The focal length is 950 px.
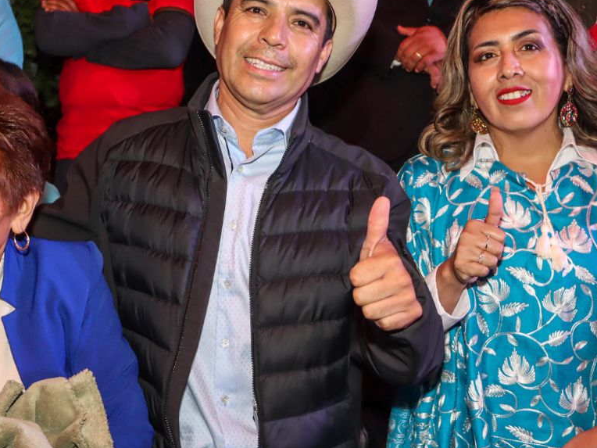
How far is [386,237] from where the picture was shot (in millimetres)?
2426

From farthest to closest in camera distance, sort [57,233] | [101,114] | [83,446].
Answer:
1. [101,114]
2. [57,233]
3. [83,446]

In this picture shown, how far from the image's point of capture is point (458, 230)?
2.83 m

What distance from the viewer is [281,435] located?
2470mm

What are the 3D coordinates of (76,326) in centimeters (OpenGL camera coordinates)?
(-56, -26, -237)

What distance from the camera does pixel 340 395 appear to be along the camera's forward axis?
2625 millimetres

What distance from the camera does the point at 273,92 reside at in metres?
2.66

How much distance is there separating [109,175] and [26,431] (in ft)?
2.86

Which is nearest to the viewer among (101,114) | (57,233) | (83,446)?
(83,446)

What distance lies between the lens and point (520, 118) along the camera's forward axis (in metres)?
2.89

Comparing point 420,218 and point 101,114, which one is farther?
point 101,114

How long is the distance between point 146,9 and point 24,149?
194cm

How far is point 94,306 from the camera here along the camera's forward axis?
2.42 metres

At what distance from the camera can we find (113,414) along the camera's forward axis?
2379 mm

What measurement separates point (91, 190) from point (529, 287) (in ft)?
4.16

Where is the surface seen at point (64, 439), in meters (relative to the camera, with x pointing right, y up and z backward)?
(-0.54, -0.49, -2.18)

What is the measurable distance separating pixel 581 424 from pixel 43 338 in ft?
4.89

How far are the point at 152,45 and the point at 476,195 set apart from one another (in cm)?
177

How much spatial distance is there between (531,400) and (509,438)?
12 cm

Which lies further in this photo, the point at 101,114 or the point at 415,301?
the point at 101,114

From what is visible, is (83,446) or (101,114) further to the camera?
(101,114)

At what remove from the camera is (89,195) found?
8.76 feet

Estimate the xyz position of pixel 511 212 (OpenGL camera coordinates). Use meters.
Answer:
(0.62, 0.04, -2.83)
